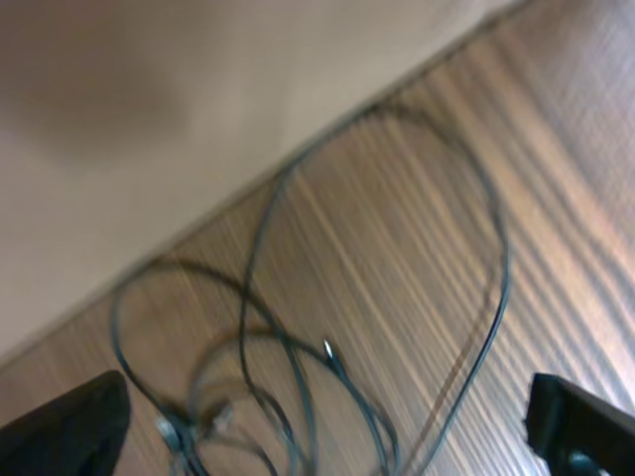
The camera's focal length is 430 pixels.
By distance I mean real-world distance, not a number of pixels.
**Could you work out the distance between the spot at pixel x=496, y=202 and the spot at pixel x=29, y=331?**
40 cm

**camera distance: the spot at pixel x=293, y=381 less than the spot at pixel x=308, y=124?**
no

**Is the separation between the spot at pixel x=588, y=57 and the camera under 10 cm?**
no

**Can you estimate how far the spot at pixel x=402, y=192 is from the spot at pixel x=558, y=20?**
12 cm

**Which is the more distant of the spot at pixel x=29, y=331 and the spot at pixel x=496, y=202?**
the spot at pixel x=29, y=331

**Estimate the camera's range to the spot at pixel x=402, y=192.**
26 cm

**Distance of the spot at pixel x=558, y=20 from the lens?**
22 cm

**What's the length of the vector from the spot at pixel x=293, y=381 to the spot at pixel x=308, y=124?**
18 cm

